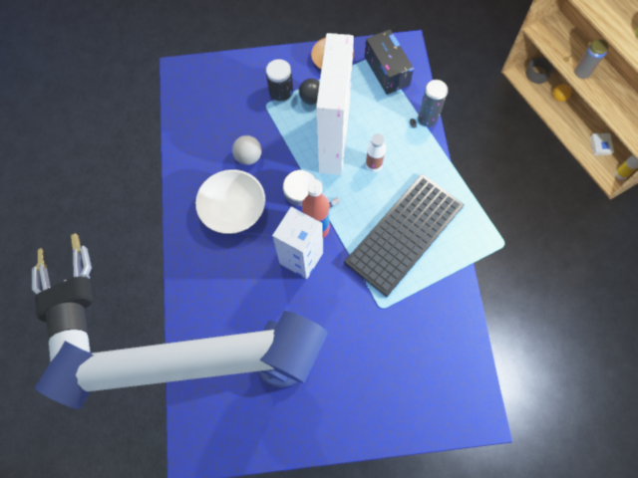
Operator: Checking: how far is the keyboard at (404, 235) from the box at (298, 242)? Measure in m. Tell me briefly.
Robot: The 3D distance between the keyboard at (404, 235) and the box at (298, 242) comes to 0.30 m.
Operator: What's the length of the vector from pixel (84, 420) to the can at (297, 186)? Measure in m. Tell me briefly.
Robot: The can at (297, 186) lies at a distance from pixel (84, 420) of about 1.24 m.
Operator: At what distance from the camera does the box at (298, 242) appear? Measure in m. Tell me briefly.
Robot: The estimated depth of the box at (298, 242) from the camera is 1.16 m.
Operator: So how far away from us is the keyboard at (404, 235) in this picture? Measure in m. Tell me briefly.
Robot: The camera sees the keyboard at (404, 235) at a depth of 1.34 m.
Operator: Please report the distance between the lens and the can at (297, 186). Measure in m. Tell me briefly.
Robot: In this image, the depth of the can at (297, 186) is roughly 1.37 m.
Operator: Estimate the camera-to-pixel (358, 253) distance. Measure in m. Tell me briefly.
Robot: The camera sees pixel (358, 253) at a depth of 1.32 m.
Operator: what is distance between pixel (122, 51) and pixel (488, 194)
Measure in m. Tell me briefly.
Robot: distance from pixel (122, 51) to pixel (488, 194) is roughly 1.70 m
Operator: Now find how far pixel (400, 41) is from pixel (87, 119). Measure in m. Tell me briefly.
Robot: Measured in 3D, the distance from pixel (87, 119) to pixel (400, 41) is 1.47 m.
